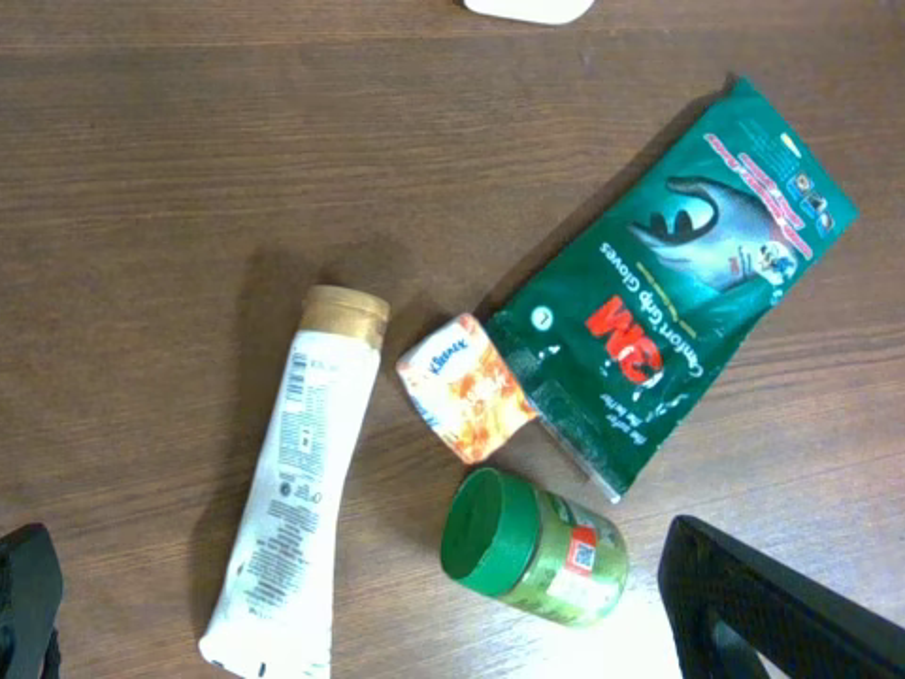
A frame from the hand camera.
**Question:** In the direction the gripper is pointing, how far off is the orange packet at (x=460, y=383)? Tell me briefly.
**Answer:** Looks like 23.5 centimetres.

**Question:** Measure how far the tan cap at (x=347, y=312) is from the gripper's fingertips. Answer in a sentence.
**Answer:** That's about 23.3 centimetres.

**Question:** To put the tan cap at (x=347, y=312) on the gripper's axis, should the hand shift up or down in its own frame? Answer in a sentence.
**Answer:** In the gripper's frame, pointing straight at the tan cap at (x=347, y=312) requires the gripper to move down.

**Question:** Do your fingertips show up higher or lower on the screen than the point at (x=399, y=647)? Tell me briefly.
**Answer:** The fingertips are higher in the picture.

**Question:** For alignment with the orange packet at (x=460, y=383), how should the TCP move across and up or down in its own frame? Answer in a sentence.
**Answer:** Aligning the claw with the orange packet at (x=460, y=383) in the tool frame takes 5.6 centimetres to the right and 10.5 centimetres down.

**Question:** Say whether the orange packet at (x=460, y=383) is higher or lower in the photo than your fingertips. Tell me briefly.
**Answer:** The orange packet at (x=460, y=383) is higher in the photo.

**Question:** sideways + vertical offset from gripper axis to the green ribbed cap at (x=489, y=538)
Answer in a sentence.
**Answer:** It's 6.5 centimetres to the right and 15.8 centimetres down in the gripper's frame.

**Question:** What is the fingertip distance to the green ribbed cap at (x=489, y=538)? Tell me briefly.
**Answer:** roughly 23.9 centimetres

